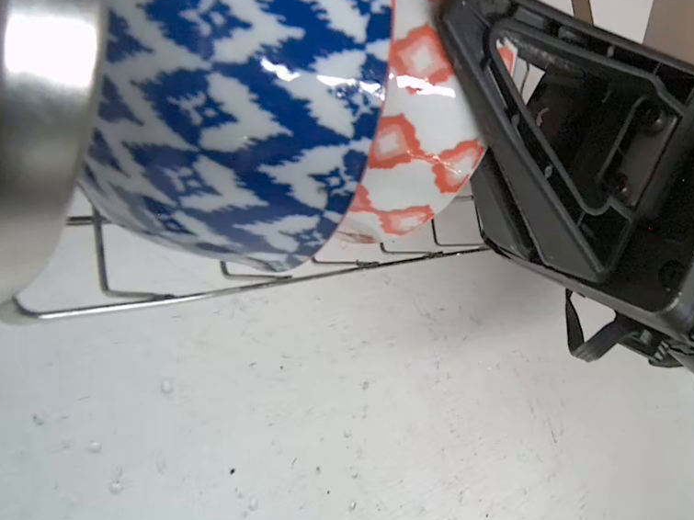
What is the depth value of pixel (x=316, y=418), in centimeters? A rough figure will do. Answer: about 28 cm
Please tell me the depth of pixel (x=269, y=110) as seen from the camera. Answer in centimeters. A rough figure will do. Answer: about 12 cm
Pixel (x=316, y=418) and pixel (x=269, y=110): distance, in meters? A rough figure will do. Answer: about 0.19 m
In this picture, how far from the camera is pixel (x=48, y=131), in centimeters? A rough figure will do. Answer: about 9 cm
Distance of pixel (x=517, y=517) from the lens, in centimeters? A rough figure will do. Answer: about 36 cm
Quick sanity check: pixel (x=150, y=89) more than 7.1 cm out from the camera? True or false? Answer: true
